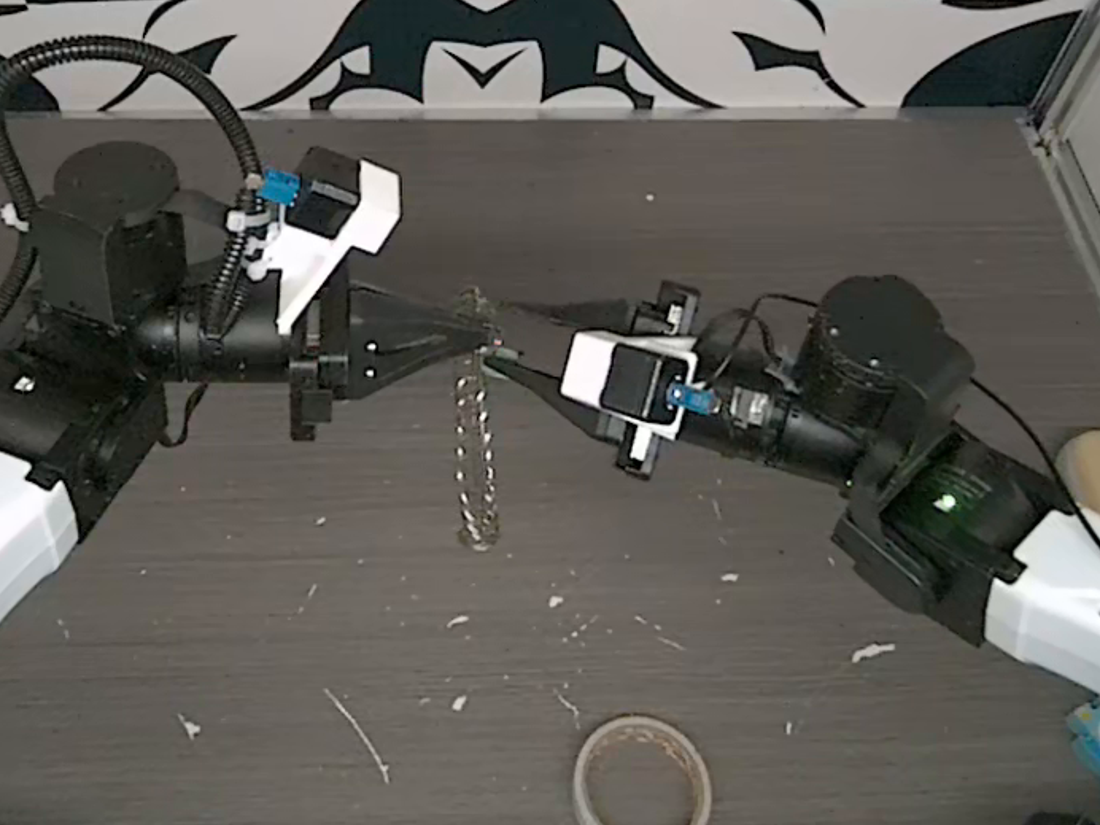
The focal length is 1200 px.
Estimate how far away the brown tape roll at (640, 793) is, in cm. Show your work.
Real size: about 10.0 cm
Edges: (569, 793), (712, 793)
Size in pixels = 712 - 569 = 143 px
Distance = focal length * real size / size in pixels = 1200 * 10.0 / 143 = 83.9 cm
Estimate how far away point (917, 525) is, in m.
0.555
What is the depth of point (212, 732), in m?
0.856
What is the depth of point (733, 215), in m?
1.220
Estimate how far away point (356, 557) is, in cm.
93.0
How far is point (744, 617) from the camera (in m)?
0.910
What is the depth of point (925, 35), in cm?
120.2
